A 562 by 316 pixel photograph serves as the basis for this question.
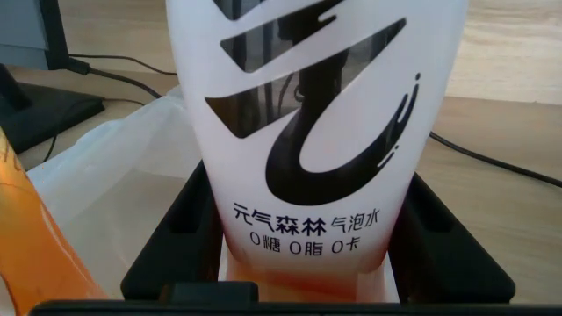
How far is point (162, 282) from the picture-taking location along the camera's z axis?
0.066m

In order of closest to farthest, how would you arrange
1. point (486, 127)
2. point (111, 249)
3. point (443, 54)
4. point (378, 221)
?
point (443, 54) < point (378, 221) < point (111, 249) < point (486, 127)

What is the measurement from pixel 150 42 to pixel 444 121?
0.437 m

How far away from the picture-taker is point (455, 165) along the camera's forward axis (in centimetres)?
26.5

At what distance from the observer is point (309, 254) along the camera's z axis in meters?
0.079

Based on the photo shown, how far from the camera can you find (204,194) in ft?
0.308

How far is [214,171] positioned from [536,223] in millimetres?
248

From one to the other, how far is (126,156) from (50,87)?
0.383 m

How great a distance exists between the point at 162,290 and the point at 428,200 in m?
0.078

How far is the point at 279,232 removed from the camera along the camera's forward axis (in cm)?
7.6

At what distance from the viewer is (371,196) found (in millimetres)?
70

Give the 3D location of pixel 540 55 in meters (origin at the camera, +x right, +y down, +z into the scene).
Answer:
(0.293, -0.114, 0.325)

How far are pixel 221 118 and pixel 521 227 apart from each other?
0.794 feet

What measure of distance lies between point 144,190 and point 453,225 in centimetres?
20.6

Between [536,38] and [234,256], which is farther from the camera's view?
[536,38]

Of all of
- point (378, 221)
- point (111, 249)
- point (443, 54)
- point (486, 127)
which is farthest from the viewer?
point (486, 127)

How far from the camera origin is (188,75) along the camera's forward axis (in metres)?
0.062

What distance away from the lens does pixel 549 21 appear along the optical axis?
1.007ft

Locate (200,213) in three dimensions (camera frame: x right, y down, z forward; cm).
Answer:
(-2.3, 1.7, 8.7)

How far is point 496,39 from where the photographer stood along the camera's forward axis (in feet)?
1.085

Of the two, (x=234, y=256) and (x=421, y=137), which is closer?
(x=421, y=137)

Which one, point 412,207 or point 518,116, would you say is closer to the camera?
point 412,207

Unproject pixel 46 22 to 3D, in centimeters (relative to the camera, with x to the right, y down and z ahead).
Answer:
(-17.3, -10.1, 21.8)
